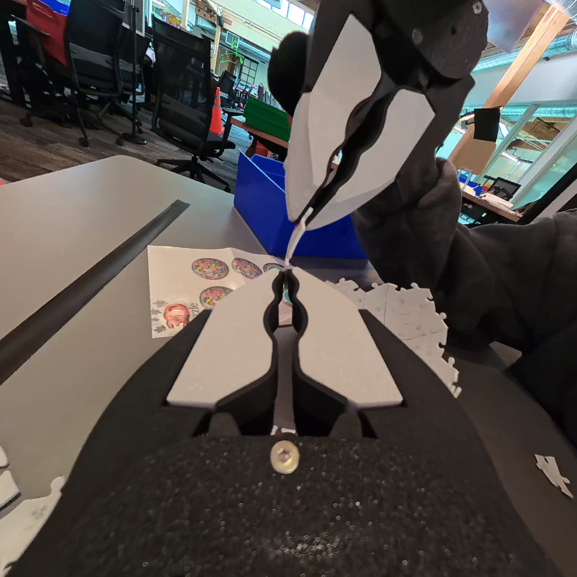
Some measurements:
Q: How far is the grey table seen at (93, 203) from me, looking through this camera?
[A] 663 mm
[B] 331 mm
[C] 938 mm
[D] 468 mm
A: B
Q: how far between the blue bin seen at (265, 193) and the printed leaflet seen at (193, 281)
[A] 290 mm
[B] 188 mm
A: B
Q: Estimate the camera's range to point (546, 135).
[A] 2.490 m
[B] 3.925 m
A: B
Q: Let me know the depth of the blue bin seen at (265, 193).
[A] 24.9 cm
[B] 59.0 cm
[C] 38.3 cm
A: C
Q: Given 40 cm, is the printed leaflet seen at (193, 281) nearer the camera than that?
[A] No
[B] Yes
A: B
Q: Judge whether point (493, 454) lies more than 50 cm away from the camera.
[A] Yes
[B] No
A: B
